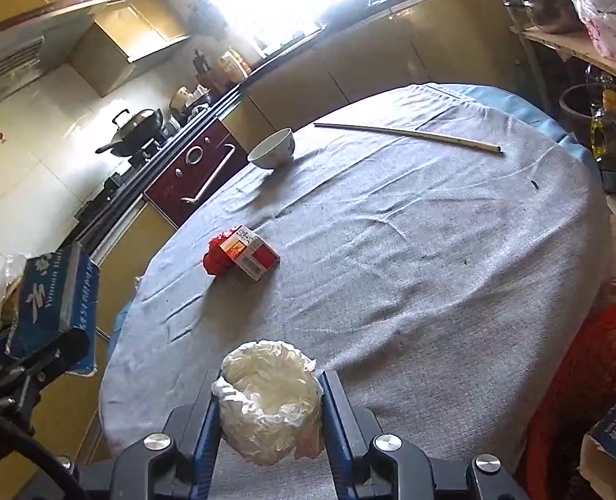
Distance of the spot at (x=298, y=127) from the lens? 1.72 m
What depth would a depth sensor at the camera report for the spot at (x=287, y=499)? 0.20 m
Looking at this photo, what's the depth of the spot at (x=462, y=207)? 0.33 m
